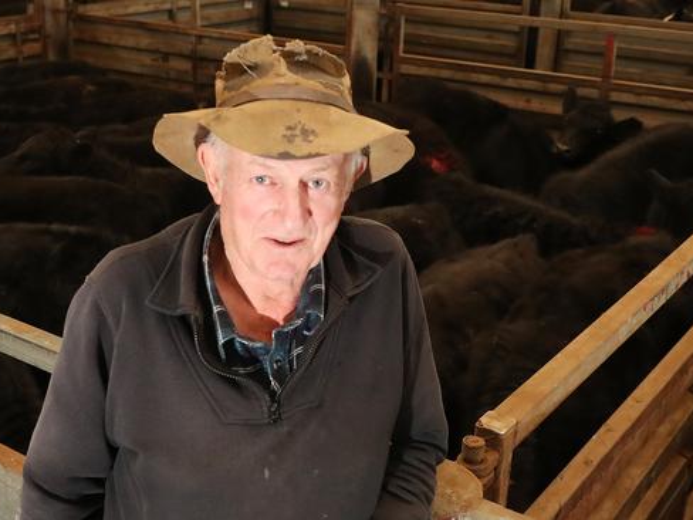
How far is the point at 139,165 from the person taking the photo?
8.01m

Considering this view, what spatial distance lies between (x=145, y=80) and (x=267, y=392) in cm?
927

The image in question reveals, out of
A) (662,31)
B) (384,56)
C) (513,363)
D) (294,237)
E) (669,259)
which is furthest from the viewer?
(384,56)

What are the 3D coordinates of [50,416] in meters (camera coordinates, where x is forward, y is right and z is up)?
(1.93, -0.57, -0.30)

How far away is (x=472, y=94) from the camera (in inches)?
346

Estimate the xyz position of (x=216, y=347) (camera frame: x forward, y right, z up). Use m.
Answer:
(1.95, -0.25, -0.17)

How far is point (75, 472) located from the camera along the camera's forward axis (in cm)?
195

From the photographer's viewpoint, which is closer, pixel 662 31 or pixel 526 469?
pixel 526 469

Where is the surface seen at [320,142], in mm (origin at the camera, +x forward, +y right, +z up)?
(1824, -48, 213)

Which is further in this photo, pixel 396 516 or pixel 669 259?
pixel 669 259

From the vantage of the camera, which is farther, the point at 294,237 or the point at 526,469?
the point at 526,469

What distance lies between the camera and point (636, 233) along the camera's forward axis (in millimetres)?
6252

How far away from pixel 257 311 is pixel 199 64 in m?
8.29

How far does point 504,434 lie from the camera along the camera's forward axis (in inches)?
88.4

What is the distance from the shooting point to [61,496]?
1.99m

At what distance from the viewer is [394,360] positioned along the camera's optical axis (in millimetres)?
2069

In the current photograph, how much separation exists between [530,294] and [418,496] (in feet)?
11.2

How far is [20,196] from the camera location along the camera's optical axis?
266 inches

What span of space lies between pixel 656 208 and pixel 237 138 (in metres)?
5.73

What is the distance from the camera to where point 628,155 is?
7.84 metres

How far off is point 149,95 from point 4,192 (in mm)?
2999

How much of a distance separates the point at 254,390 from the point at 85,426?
13.5 inches

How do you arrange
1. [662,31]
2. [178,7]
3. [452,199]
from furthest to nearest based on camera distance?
1. [178,7]
2. [662,31]
3. [452,199]
